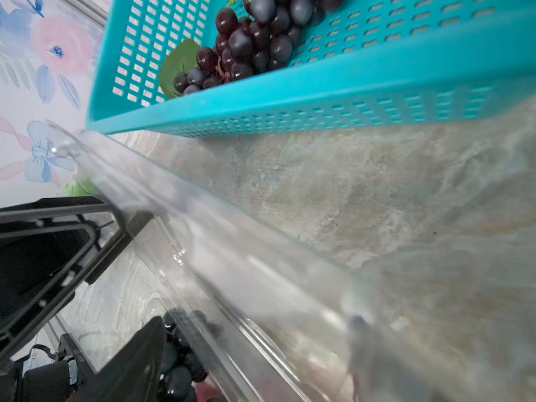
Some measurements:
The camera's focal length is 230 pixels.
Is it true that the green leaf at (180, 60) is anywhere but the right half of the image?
Yes.

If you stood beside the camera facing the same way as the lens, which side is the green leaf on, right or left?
Left.

